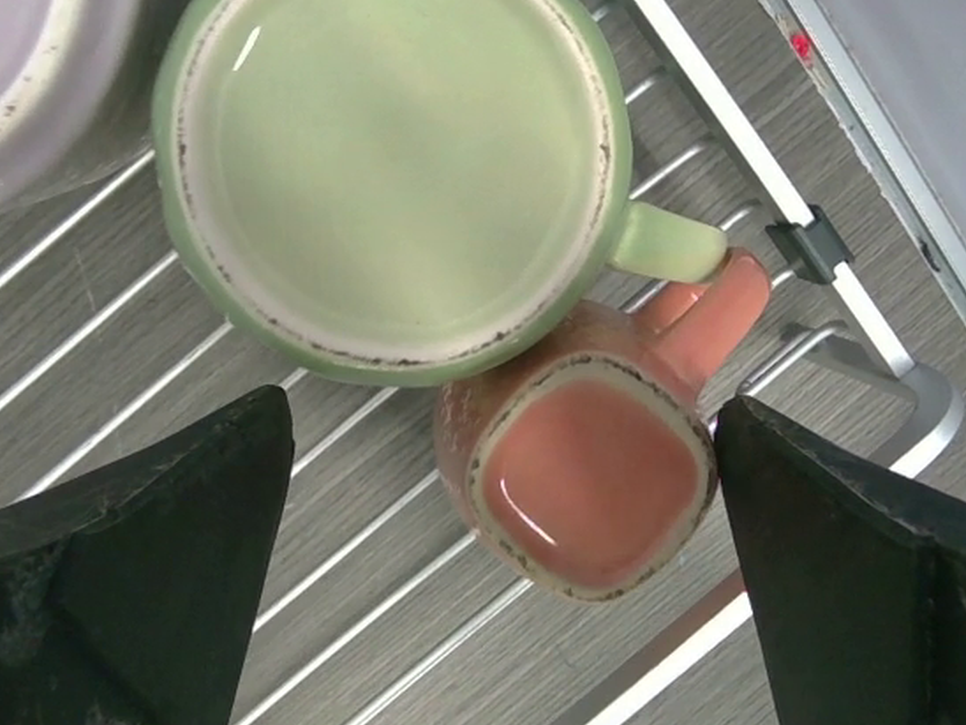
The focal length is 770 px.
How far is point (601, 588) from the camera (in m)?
0.141
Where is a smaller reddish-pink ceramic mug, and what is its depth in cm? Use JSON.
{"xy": [573, 443], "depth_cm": 13.8}
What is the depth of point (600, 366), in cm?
14.0
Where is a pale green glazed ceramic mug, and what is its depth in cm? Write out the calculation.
Pixel: (392, 117)
Endpoints: (199, 282), (601, 37)
Apparent span = sqrt((601 - 199)^2 + (282 - 37)^2) = 471 px
True span ≈ 7.7 cm
Depth = focal length * true span / apparent span = 770 * 7.7 / 471 = 12.6 cm
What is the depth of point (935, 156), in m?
0.319
